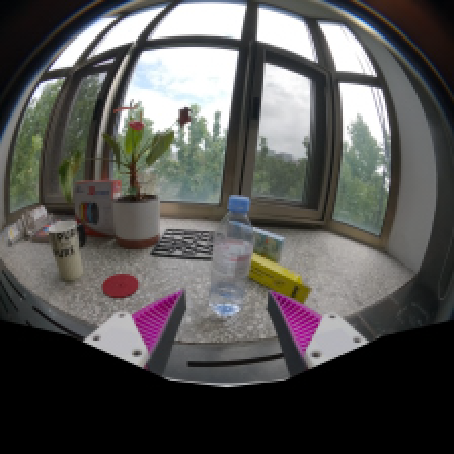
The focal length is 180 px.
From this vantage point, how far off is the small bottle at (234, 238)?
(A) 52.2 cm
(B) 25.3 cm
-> B
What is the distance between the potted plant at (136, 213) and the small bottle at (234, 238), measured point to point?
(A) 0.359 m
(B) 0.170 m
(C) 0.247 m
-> A
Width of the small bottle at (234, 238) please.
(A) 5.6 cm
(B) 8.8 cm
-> A
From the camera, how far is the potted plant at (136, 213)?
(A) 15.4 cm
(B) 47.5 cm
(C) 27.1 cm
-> B
